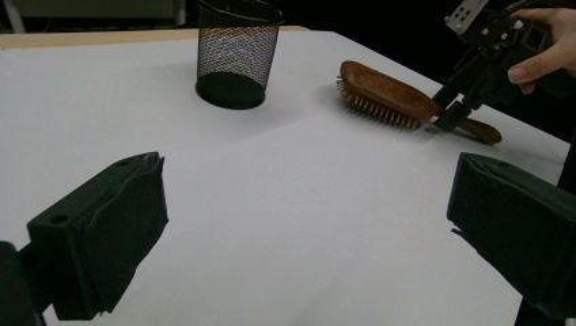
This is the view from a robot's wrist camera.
the spot at pixel (231, 35) compared to the spot at pixel (451, 137), nearer - the spot at pixel (231, 35)
deeper object, the spot at pixel (226, 207) vs the spot at pixel (99, 256) - the spot at pixel (226, 207)
camera-to-spot at pixel (313, 269) distance - 20 cm
the spot at pixel (277, 57) observed depth - 48 cm
